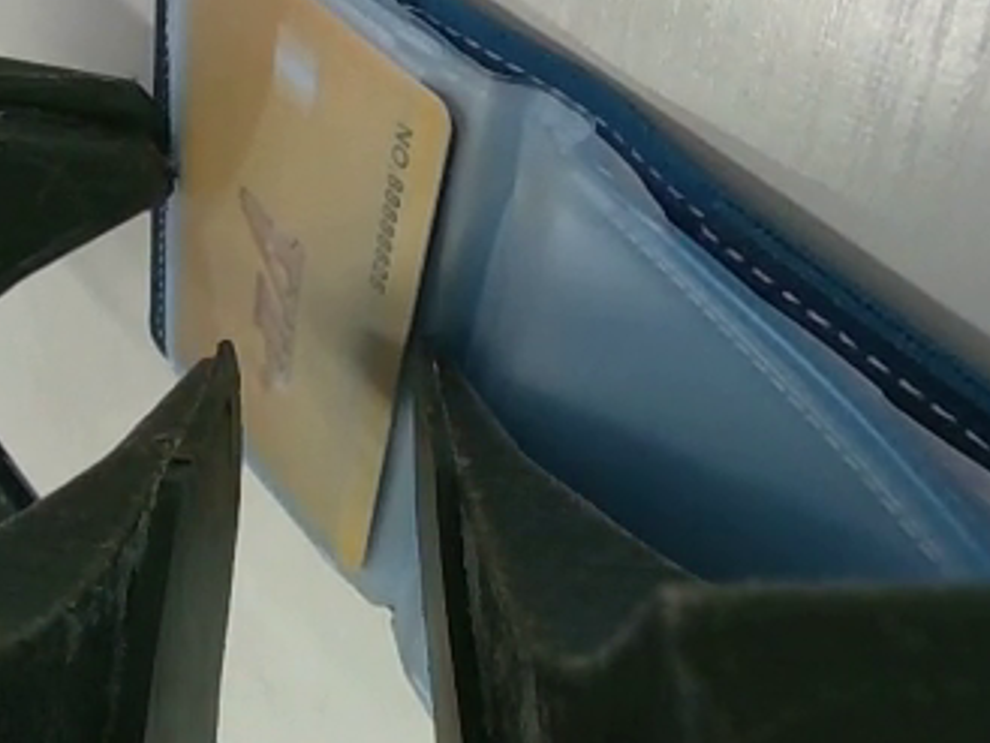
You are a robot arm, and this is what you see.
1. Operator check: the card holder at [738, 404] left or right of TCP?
right
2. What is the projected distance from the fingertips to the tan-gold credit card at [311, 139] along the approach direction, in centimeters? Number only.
2.3
